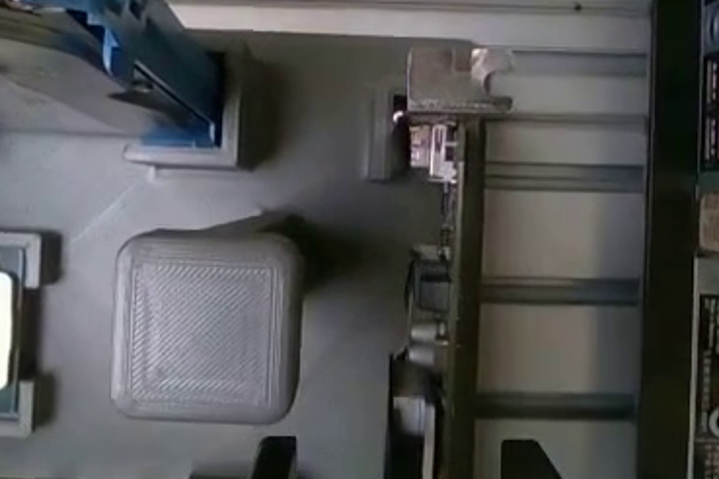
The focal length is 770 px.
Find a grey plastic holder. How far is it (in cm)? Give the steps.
Location: (205, 302)
Edges: (202, 421), (212, 231)
Span in the image = √((212 - 202)² + (421 - 231)²) = 190 px
Actual span ≈ 2.9 cm
Distance from the camera = focal length · actual span / span in the image = 770 · 2.9 / 190 = 11.8 cm
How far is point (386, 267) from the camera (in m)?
0.256
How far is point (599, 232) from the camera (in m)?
0.263
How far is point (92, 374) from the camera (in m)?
0.252
